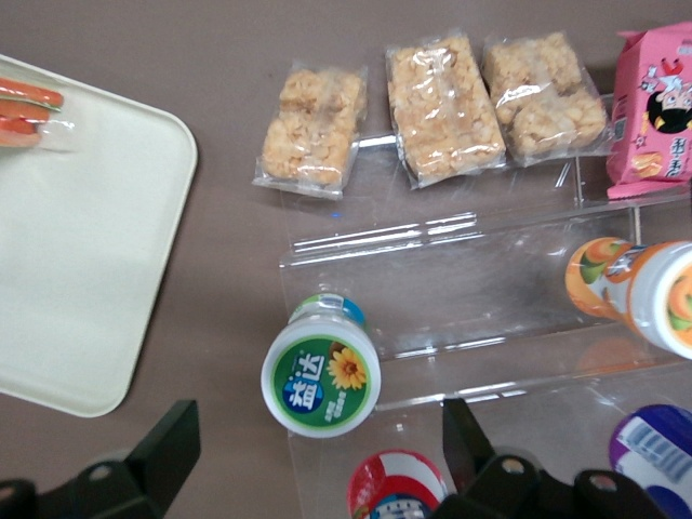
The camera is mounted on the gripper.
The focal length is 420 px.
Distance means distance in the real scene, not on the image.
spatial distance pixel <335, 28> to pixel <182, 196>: 18.7 centimeters
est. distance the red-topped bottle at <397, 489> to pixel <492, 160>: 22.3 centimeters
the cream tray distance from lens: 35.0 centimeters
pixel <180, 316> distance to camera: 35.8 centimeters
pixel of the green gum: <320, 382>
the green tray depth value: not in the image
